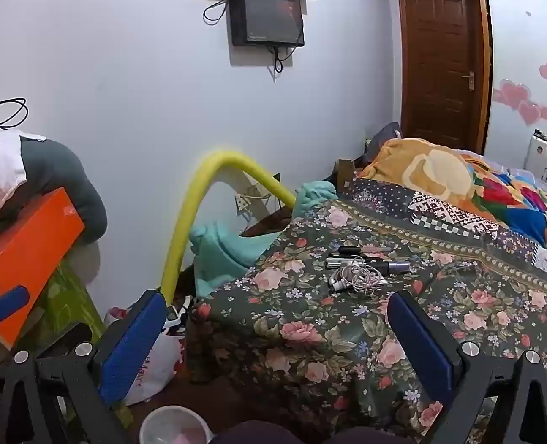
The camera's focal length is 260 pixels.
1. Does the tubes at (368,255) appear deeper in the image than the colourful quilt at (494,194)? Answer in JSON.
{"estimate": false}
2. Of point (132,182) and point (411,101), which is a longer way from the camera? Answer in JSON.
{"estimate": "point (411,101)"}
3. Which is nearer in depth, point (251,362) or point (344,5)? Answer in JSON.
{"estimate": "point (251,362)"}
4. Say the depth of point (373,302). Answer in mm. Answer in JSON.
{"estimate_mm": 388}
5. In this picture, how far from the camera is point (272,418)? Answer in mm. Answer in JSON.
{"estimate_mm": 417}
